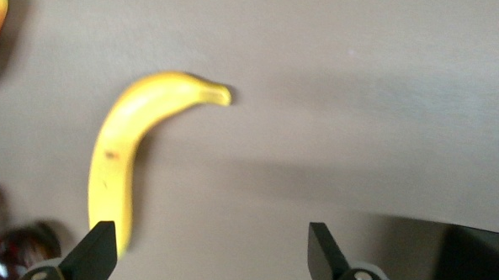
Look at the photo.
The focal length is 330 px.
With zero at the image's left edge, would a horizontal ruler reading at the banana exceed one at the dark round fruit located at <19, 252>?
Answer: Yes.
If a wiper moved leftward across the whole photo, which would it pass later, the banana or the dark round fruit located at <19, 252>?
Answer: The dark round fruit.
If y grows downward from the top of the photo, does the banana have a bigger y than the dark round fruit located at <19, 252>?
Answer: No.
